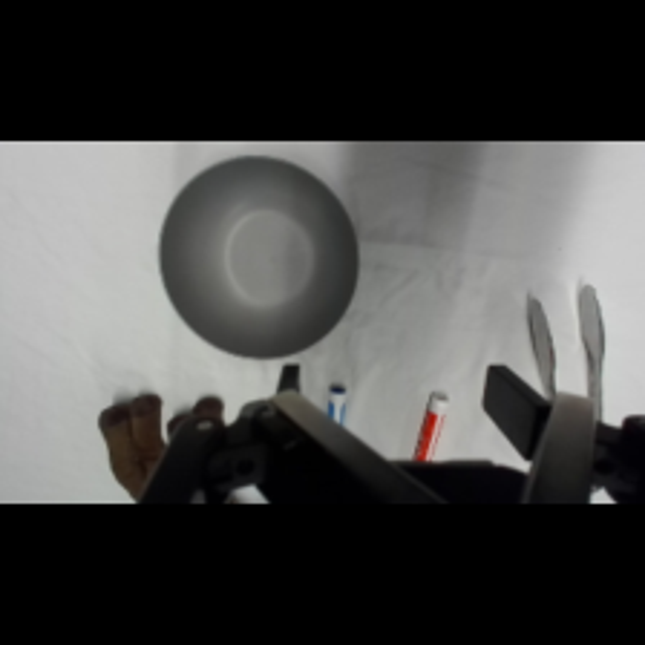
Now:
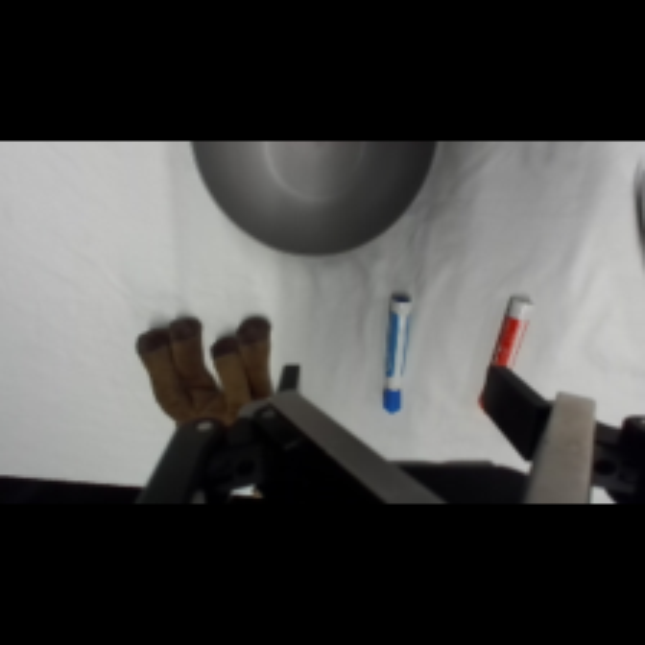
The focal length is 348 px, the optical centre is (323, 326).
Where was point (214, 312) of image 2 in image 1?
[174, 391]
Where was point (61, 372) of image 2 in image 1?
[26, 437]
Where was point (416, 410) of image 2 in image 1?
hidden
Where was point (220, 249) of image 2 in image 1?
[183, 338]
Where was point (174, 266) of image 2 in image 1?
[141, 349]
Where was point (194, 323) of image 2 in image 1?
[154, 400]
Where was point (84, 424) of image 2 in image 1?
[42, 486]
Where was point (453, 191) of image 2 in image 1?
[381, 305]
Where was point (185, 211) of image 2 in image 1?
[155, 306]
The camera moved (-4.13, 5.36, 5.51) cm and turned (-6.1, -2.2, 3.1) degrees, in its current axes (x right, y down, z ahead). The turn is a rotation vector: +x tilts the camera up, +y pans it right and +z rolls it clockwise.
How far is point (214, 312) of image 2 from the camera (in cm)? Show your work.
In image 1: (174, 391)
Lens distortion: small
Without the rotation = (174, 391) rotated by (6.1, 2.2, -3.1) degrees = (194, 360)
Shift in y = 360 − 312 = 48 px
Pixels from centre = 360 − 326 = 34 px
Depth = (focal length × move down − pixels from centre × move ahead) / shift = (348 × 5.36 − 34 × 5.51) / 48 = (1865.28 − 187.34) / 48 = 1677.94 / 48 = 35.0 cm
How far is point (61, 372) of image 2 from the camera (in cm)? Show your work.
In image 1: (26, 437)
Lens distortion: small
Without the rotation = (26, 437) rotated by (6.1, 2.2, -3.1) degrees = (61, 409)
Shift in y = 409 − 372 = 37 px
Pixels from centre = 409 − 326 = 83 px
Depth = (focal length × move down − pixels from centre × move ahead) / shift = (348 × 5.36 − 83 × 5.51) / 37 = (1865.28 − 457.33) / 37 = 1407.95 / 37 = 38.1 cm
